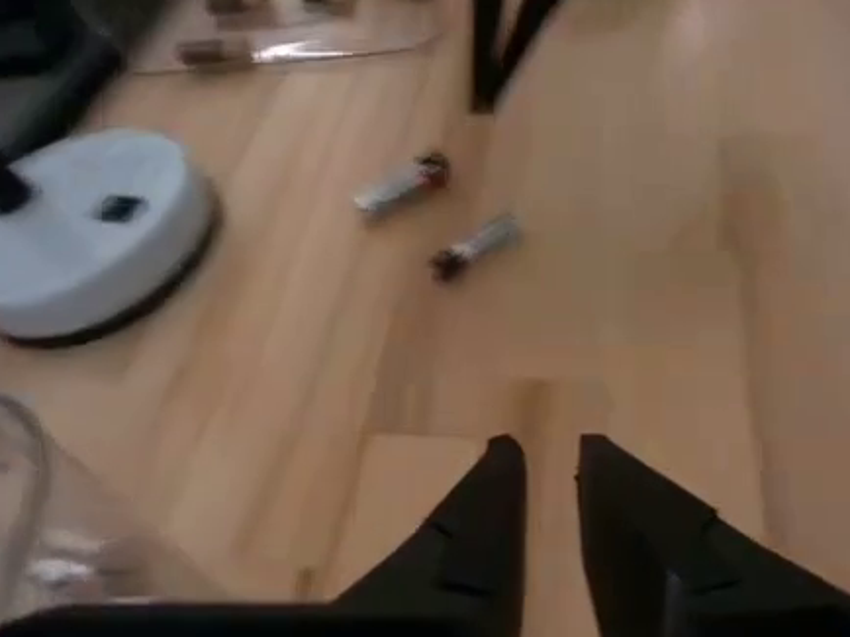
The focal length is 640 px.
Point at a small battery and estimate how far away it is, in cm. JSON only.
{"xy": [427, 175], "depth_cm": 31.0}
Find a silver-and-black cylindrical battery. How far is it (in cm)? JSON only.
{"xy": [498, 234], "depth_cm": 28.3}
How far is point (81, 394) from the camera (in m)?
0.270
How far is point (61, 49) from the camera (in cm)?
41.9
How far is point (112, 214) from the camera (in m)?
0.289
